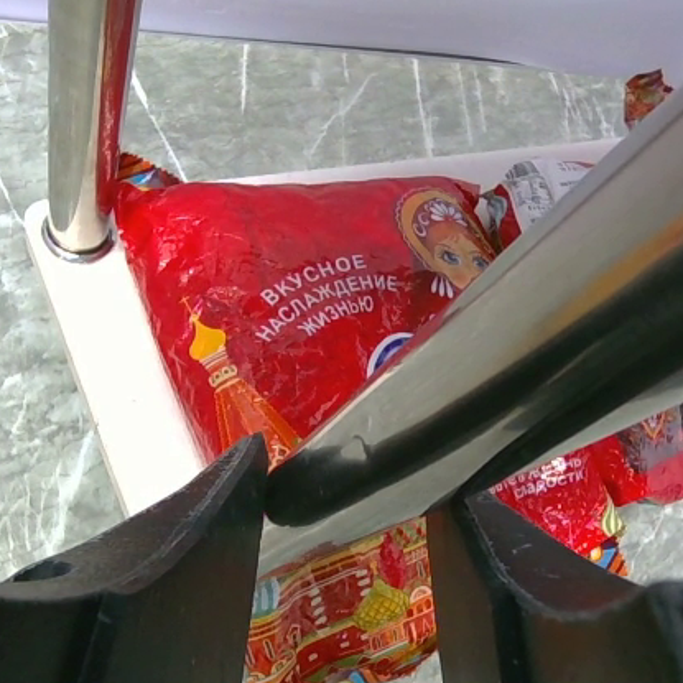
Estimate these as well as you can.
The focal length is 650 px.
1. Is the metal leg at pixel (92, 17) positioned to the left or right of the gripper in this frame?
Left.
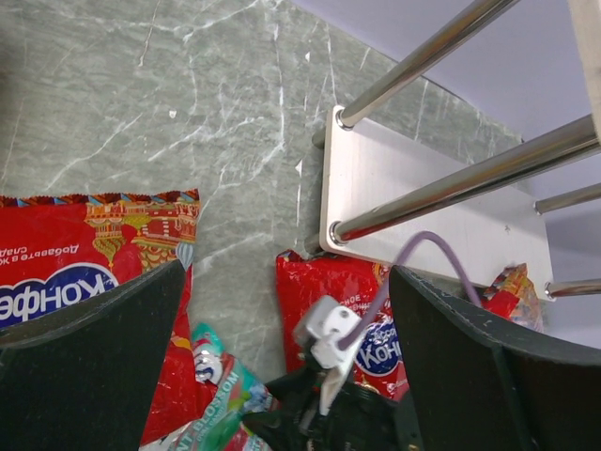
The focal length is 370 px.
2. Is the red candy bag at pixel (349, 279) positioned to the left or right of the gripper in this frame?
Right.
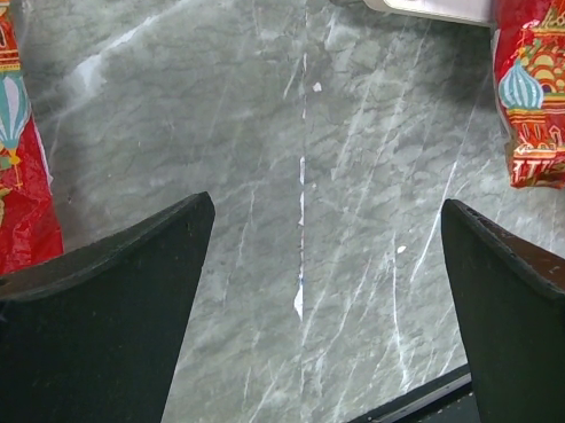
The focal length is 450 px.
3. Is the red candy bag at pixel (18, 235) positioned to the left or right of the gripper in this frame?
Left.
